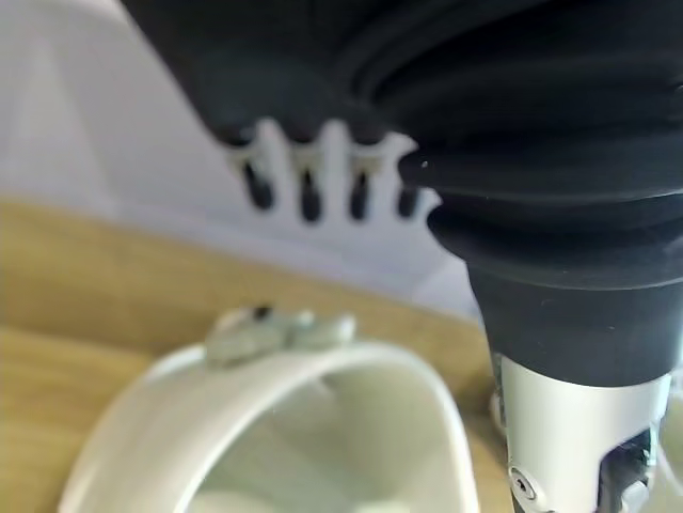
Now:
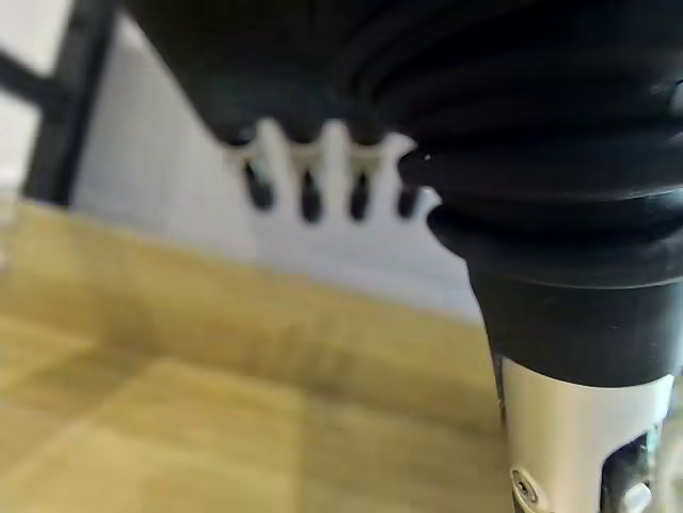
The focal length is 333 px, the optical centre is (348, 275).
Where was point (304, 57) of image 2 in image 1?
on the gripper
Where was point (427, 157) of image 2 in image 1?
on the gripper
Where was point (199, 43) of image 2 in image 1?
on the gripper
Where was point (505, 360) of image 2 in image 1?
on the gripper
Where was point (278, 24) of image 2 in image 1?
on the gripper
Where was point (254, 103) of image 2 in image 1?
on the gripper
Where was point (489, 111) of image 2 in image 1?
on the gripper
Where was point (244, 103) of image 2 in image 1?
on the gripper
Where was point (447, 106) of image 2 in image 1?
on the gripper
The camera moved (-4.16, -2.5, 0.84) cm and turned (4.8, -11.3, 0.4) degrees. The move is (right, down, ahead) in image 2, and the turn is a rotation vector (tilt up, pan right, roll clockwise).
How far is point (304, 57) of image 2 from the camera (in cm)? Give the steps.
In image 1: it moves with the camera, so can't triangulate
Estimated depth ≈ 7.1 cm
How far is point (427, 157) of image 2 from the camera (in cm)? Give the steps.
In image 1: it moves with the camera, so can't triangulate
Estimated depth ≈ 7.0 cm
